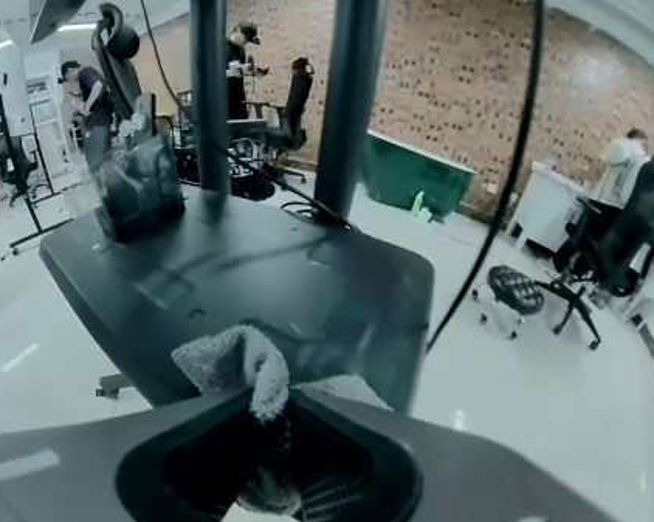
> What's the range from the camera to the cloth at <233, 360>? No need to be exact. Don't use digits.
one hundred six millimetres
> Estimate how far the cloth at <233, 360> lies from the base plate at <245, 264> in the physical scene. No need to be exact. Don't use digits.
ninety-three millimetres
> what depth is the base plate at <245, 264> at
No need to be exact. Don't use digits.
one hundred eighty-three millimetres
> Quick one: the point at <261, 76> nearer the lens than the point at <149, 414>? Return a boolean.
false
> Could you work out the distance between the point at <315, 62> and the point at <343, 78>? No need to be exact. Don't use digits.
three thousand seventy-six millimetres
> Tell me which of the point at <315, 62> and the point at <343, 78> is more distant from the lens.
the point at <315, 62>
